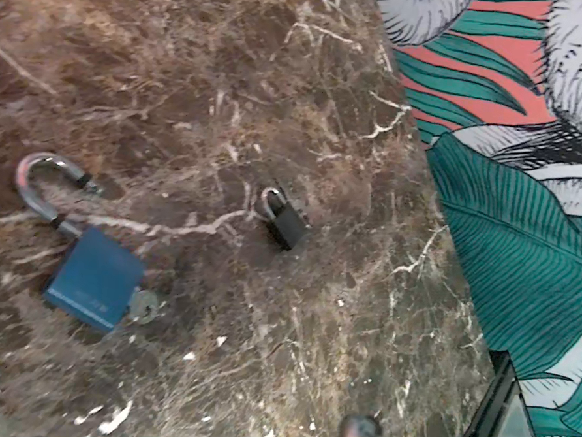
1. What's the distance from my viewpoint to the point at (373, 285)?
Around 47.2 cm.
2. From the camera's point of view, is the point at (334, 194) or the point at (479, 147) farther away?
The point at (479, 147).
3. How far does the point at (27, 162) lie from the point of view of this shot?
Around 24.7 cm.
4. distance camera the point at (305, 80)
Around 48.1 cm.
